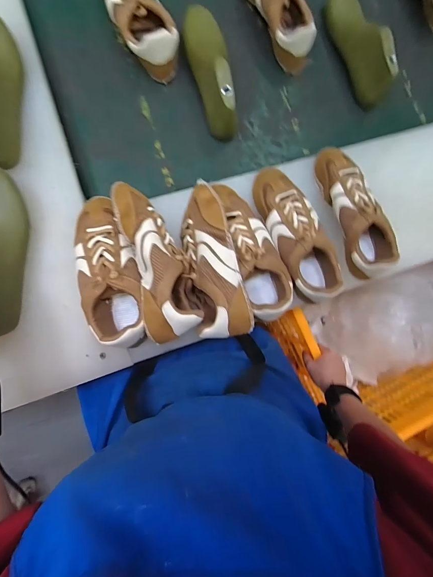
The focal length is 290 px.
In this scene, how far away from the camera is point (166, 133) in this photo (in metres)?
0.52

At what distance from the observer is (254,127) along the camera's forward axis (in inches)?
21.44

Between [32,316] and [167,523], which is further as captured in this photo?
[32,316]

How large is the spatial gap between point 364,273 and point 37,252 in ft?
1.67

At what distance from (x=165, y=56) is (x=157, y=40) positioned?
25 millimetres

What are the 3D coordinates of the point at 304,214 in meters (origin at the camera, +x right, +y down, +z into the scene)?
(0.134, -0.114, 0.437)

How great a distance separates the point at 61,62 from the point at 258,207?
1.451 feet

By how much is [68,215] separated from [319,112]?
519 millimetres

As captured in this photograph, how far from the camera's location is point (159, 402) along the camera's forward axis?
0.39 metres

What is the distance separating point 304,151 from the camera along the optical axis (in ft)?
1.79

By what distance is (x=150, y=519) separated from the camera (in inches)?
7.05

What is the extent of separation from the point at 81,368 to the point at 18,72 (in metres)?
0.46

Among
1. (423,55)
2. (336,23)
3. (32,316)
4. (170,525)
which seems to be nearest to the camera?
(170,525)

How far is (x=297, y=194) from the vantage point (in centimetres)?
44.5

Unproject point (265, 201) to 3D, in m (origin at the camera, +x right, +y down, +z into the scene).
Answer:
(0.077, -0.137, 0.451)

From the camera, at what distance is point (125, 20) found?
0.47 metres

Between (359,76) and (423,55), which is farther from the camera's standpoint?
(423,55)

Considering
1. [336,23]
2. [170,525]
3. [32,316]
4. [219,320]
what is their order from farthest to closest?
1. [336,23]
2. [32,316]
3. [219,320]
4. [170,525]

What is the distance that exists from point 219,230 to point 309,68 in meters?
0.43

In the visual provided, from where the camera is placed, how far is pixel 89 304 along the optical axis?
0.39m

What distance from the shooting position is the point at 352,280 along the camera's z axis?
51.4 cm

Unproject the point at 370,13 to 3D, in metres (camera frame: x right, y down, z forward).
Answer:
(0.345, -0.616, 0.635)

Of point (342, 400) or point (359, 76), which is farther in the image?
point (359, 76)
